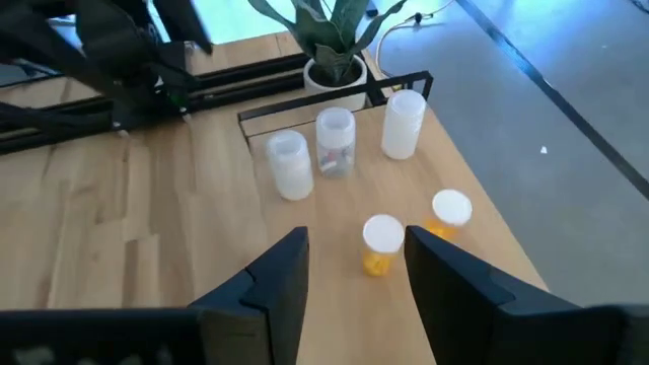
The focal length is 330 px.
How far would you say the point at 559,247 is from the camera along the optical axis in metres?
1.298

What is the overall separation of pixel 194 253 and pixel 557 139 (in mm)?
1754

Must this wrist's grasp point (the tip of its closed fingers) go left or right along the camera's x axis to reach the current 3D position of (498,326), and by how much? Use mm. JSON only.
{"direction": "right", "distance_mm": 19}

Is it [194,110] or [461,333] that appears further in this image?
[194,110]

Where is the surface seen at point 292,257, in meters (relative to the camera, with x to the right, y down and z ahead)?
(-0.009, 0.018, 0.081)

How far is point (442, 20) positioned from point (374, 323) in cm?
231.8

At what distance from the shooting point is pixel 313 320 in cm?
24.0

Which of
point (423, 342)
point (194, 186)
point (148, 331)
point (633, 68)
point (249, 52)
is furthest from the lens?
point (633, 68)

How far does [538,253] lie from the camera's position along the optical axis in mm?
1286

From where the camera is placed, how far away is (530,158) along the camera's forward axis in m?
1.531

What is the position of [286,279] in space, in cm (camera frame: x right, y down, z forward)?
(-1.0, 2.1, 7.2)

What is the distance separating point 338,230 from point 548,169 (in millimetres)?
1572

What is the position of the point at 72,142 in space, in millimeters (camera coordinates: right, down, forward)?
(-424, -67, 533)

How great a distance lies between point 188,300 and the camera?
15.47 inches

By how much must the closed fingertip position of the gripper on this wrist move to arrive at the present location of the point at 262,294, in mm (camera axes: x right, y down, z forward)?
(-24, 3, -46)

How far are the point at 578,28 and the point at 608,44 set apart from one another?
0.644 ft

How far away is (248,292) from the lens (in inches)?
2.51

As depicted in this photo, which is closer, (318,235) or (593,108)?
(318,235)

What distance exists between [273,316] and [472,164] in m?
1.599

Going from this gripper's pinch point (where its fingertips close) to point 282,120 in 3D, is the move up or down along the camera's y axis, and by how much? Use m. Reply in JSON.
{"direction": "up", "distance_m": 0.084}

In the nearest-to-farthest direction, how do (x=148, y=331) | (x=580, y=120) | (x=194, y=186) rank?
1. (x=148, y=331)
2. (x=194, y=186)
3. (x=580, y=120)

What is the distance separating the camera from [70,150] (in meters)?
0.524

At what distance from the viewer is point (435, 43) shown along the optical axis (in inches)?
78.80

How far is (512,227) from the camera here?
1.345 m

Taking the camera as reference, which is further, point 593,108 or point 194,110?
point 593,108

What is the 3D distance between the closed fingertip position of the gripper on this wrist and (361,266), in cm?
15.8

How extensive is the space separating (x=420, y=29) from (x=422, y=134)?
202.9 cm
